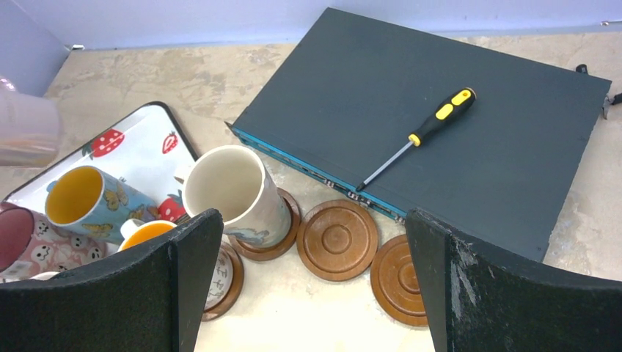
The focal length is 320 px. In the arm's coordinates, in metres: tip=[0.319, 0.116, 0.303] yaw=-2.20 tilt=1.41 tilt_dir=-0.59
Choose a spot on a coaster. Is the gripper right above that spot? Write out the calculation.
Coaster: at (394, 275)
Spot straight below the gripper: (366, 304)
Error right in the image ≈ 0.037 m
Error up in the image ≈ 0.032 m
Image right, in the arm's axes = (cos(yaw), sin(yaw)) = (cos(-2.20), sin(-2.20)) = (-0.589, -0.808)
Image up, in the arm's axes = (-sin(yaw), cos(yaw)) = (0.808, -0.589)
Move = error right * image right + error up * image up = 0.037 * (-0.589, -0.808) + 0.032 * (0.808, -0.589) = (0.004, -0.049) m
Goal = tip + move = (0.319, 0.116) + (0.004, -0.049) = (0.323, 0.067) m
Distance to move = sqrt(0.004^2 + (-0.049)^2) = 0.049 m
Lined up (within 0.02 m)? 0.049 >= 0.02, so no
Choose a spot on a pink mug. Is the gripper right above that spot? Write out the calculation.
Pink mug: at (42, 248)
Spot straight below the gripper: (366, 304)
Error right in the image ≈ -0.385 m
Error up in the image ≈ 0.057 m
Image right, in the arm's axes = (cos(yaw), sin(yaw)) = (cos(-2.20), sin(-2.20)) = (-0.589, -0.808)
Image up, in the arm's axes = (-sin(yaw), cos(yaw)) = (0.808, -0.589)
Move = error right * image right + error up * image up = -0.385 * (-0.589, -0.808) + 0.057 * (0.808, -0.589) = (0.273, 0.278) m
Goal = tip + move = (0.319, 0.116) + (0.273, 0.278) = (0.592, 0.394) m
Distance to move = sqrt(0.273^2 + 0.278^2) = 0.390 m
Lined up (within 0.02 m)? 0.390 >= 0.02, so no
